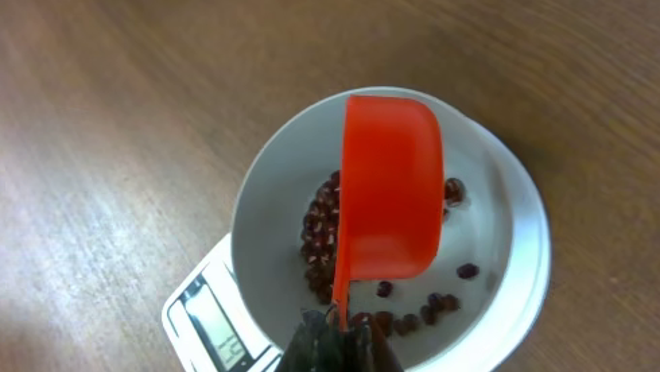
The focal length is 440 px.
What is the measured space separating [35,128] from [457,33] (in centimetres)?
40.3

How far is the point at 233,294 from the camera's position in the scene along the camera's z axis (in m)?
0.27

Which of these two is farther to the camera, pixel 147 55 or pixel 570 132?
pixel 147 55

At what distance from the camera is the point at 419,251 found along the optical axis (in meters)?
0.12

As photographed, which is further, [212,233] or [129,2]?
[129,2]

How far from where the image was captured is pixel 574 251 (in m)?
0.22

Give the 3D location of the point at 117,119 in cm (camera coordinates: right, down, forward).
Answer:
(-18.7, -5.9, 39.0)

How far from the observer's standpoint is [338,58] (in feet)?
1.04

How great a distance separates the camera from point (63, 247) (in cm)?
36.7

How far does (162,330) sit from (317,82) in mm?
204

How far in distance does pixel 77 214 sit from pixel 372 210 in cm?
34.2

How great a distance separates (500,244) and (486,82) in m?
0.12

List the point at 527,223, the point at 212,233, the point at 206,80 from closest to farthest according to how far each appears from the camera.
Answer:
the point at 527,223 → the point at 212,233 → the point at 206,80

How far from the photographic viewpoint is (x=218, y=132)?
33.9 centimetres

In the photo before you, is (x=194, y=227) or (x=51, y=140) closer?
(x=194, y=227)

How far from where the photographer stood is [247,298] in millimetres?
188

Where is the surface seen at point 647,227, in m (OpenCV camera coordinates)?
(0.158, 0.021, 0.211)

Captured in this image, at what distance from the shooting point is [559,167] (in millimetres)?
236

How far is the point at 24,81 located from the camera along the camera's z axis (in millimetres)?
466

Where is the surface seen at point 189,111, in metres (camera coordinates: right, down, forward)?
(-0.114, -0.061, 0.358)

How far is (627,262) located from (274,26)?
0.29 meters

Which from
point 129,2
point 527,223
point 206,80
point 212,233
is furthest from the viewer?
point 129,2

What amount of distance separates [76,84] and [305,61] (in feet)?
0.82
